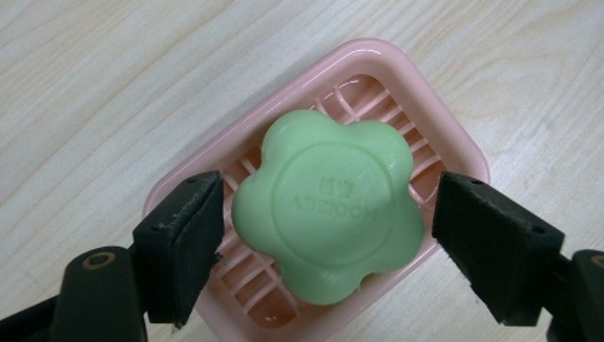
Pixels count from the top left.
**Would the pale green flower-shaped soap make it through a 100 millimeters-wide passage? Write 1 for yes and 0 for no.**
1

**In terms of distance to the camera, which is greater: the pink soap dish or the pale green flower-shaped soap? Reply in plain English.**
The pink soap dish is more distant.

